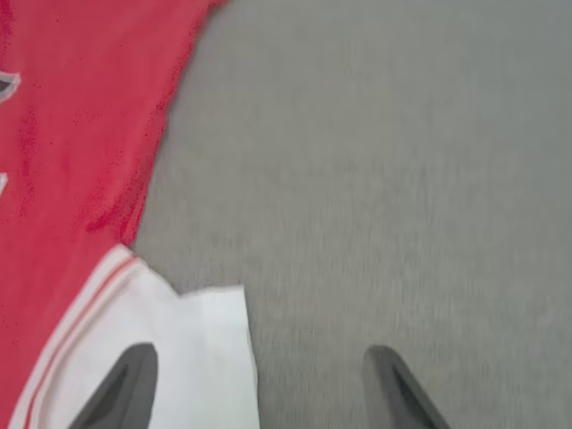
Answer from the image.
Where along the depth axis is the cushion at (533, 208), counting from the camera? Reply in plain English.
That's 253mm.
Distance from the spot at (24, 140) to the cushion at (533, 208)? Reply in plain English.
~265mm
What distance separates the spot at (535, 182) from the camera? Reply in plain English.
About 264mm from the camera.
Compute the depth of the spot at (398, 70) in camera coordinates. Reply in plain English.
Around 321mm.
